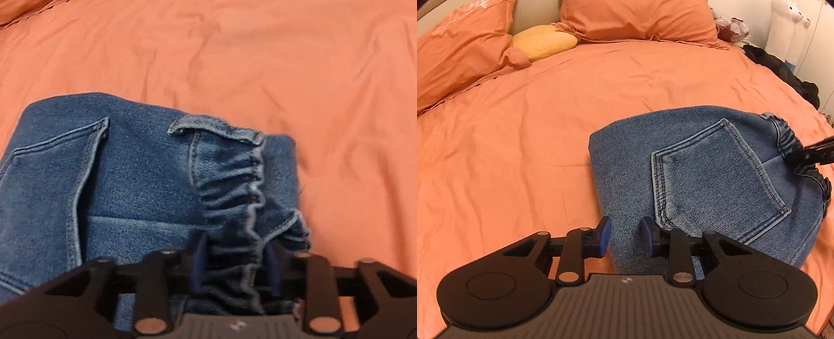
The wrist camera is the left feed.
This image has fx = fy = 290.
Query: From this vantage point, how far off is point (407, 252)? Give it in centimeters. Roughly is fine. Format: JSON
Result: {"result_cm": 17}
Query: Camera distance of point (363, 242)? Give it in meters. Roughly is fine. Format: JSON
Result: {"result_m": 0.18}
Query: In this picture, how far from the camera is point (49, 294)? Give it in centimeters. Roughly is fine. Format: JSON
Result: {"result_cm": 7}
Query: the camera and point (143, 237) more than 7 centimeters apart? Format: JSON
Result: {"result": true}
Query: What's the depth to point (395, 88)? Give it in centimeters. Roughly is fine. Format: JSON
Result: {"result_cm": 24}
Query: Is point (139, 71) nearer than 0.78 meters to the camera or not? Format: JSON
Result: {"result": true}
